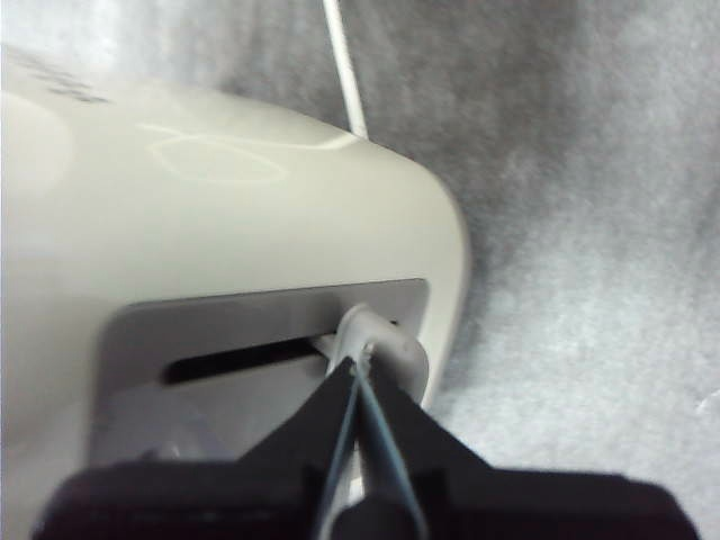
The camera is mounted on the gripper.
Let me know the depth of point <612, 318>. Answer in mm. Digits only. Answer: 183
distance camera point <284, 518>
Answer in mm. Digits only. Answer: 53
How far away does point <681, 395> sit from the point where this was shot in mm? Digits only. Answer: 169
Which is nearer to the camera, would you say: point <93, 117> or point <655, 80>? Answer: point <93, 117>
